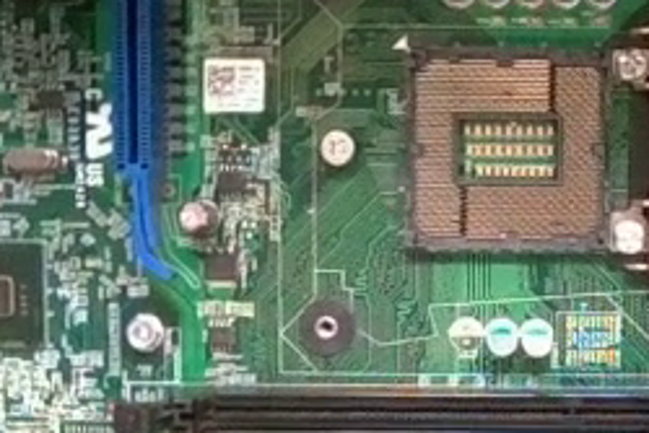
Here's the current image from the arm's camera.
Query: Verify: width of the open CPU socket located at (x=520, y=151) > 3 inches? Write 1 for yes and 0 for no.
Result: 0
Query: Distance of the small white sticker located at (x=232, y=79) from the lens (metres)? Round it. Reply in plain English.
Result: The z-distance from the camera to the small white sticker located at (x=232, y=79) is 0.22 metres.
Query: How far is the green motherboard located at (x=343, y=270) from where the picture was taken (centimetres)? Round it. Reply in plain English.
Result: The z-distance from the camera to the green motherboard located at (x=343, y=270) is 22 centimetres.
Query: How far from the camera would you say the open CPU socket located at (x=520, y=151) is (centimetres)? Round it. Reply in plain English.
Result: The open CPU socket located at (x=520, y=151) appears at a camera distance of 22 centimetres.
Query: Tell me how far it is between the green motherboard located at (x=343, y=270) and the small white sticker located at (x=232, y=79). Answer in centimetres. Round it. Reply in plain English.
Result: The actual distance between the green motherboard located at (x=343, y=270) and the small white sticker located at (x=232, y=79) is close to 5 centimetres.
